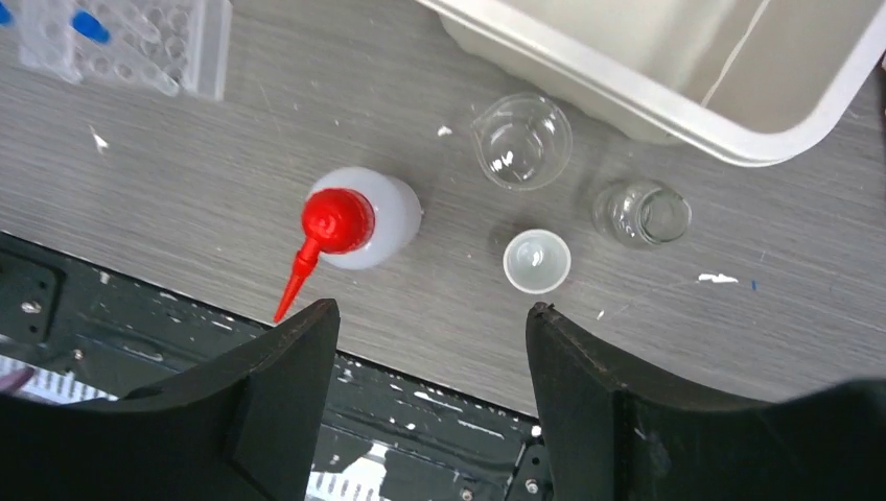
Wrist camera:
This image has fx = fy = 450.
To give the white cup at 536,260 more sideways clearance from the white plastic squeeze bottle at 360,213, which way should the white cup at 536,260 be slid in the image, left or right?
right
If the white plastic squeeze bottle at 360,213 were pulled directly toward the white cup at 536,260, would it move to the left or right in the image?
right
